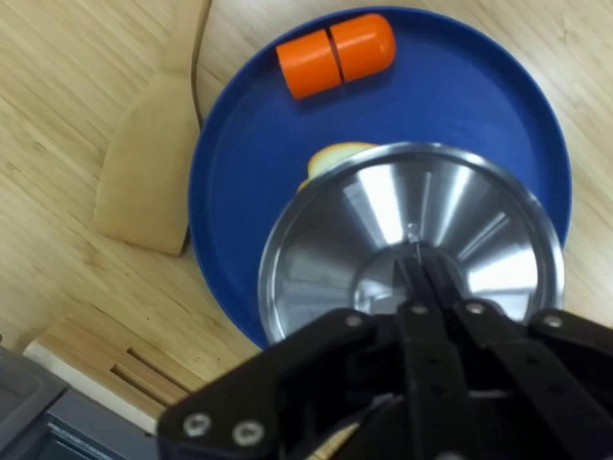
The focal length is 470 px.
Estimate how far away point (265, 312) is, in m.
0.185
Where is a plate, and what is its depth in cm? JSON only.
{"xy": [454, 95], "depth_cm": 30.8}
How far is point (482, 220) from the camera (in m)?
0.176
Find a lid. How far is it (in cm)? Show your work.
Location: (412, 205)
Endpoints: (264, 250), (551, 223)
Apparent size = sqrt((551 - 264)^2 + (250 - 223)^2) = 288 px
Real size: about 11.0 cm
Distance from the camera = focal length * real size / apparent size = 470 * 11.0 / 288 = 18.0 cm
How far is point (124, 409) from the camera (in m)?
0.280
